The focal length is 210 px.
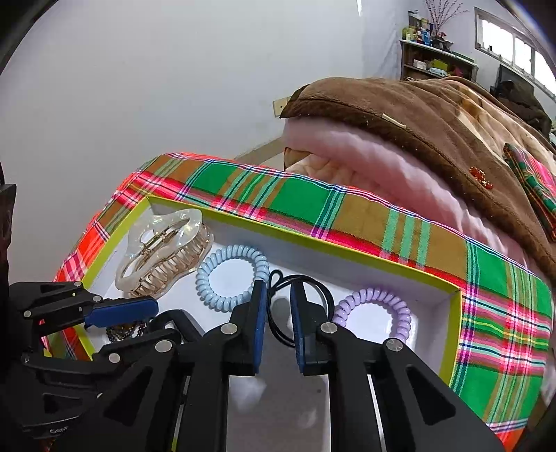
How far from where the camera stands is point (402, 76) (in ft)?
4.393

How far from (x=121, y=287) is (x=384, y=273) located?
0.183m

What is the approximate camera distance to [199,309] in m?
0.143

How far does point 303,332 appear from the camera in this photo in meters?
0.079

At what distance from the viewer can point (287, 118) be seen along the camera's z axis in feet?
1.202

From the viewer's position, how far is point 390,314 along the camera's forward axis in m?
0.118

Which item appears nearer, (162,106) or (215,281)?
(215,281)

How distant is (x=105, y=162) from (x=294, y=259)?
871 mm

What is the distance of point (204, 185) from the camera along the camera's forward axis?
0.228 metres

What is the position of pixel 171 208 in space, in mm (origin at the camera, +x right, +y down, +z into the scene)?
(-99, -24, 184)

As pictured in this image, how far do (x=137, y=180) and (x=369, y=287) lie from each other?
0.331m

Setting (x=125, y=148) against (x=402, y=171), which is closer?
(x=402, y=171)

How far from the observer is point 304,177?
0.205m

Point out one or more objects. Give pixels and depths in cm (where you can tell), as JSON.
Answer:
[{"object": "thin black hair tie", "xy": [330, 299]}, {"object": "light blue coil tie", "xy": [231, 276]}, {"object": "purple coil tie", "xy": [373, 311]}, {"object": "pink quilt", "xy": [382, 174], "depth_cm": 26.3}]

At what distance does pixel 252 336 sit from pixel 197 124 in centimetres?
92.2

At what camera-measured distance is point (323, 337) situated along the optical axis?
73mm

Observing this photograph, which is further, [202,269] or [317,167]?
[317,167]

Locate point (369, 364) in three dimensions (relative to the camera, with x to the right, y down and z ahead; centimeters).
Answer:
(3.4, 4.8, 6.3)
